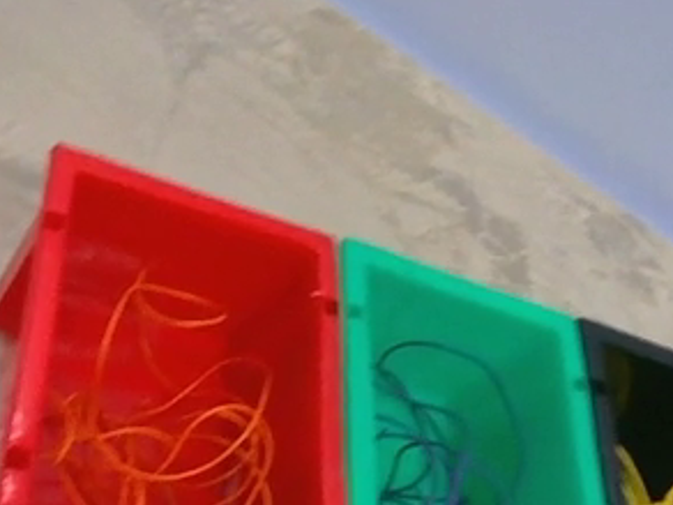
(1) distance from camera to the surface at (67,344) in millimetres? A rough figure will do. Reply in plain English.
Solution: Along the camera's viewing axis, the surface at (67,344) is 397 millimetres out.
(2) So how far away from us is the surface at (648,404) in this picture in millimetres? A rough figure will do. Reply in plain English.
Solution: In this image, the depth of the surface at (648,404) is roughly 513 millimetres.
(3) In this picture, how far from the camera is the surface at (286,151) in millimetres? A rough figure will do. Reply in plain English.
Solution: The camera is separated from the surface at (286,151) by 536 millimetres.
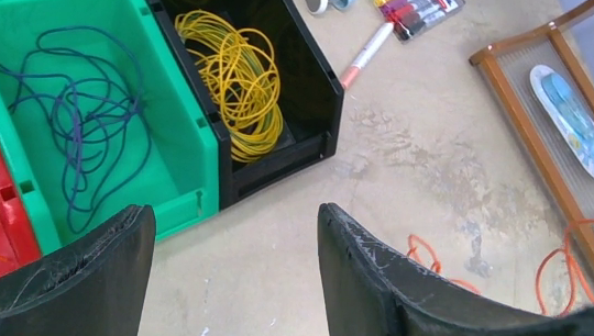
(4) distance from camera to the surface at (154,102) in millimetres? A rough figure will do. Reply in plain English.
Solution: Along the camera's viewing axis, the surface at (154,102) is 341 millimetres out.
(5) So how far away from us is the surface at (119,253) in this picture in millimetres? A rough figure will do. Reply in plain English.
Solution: In this image, the depth of the surface at (119,253) is roughly 108 millimetres.
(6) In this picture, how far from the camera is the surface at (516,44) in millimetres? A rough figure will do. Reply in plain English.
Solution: The camera is separated from the surface at (516,44) by 594 millimetres.
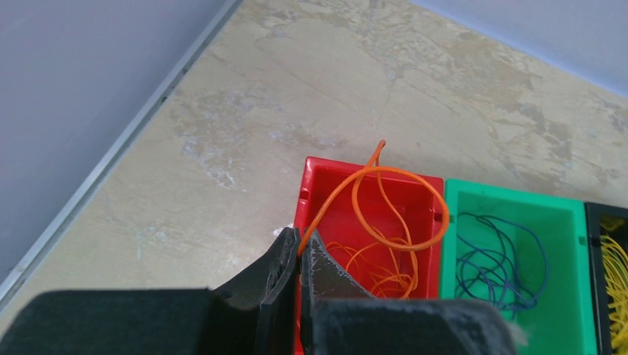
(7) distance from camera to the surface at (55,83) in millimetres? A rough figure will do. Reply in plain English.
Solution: Along the camera's viewing axis, the surface at (55,83) is 292 millimetres out.
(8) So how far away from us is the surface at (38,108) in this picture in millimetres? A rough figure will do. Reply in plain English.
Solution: In this image, the depth of the surface at (38,108) is roughly 288 millimetres.
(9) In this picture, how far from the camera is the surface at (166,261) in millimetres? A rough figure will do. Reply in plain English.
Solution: The camera is separated from the surface at (166,261) by 318 millimetres.
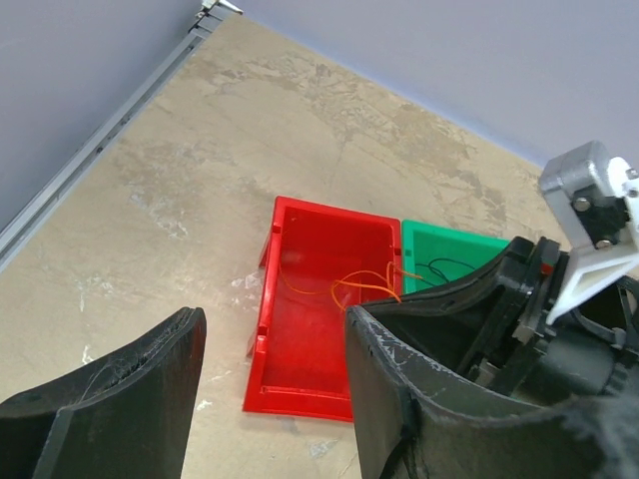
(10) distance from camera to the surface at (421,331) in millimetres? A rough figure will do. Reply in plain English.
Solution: Along the camera's viewing axis, the surface at (421,331) is 268 millimetres out.
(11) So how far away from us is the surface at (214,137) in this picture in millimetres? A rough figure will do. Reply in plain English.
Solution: In this image, the depth of the surface at (214,137) is roughly 488 millimetres.
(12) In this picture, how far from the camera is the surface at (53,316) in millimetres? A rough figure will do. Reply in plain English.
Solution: The camera is separated from the surface at (53,316) by 362 millimetres.
